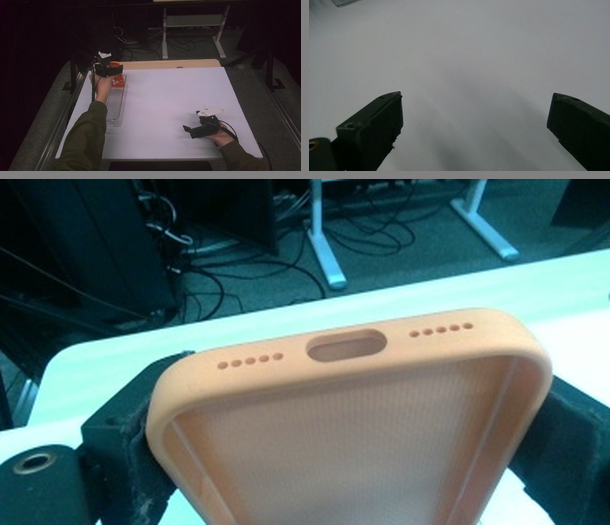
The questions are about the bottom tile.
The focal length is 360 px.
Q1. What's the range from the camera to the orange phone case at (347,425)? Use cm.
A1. 8.0 cm

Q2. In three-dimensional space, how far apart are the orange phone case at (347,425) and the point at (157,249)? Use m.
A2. 1.275 m

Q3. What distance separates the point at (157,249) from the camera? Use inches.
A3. 47.1 in

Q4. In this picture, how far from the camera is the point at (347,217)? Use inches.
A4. 67.0 in

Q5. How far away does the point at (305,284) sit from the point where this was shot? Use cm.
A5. 142.3 cm

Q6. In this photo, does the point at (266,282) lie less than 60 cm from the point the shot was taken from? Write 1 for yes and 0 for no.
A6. 0

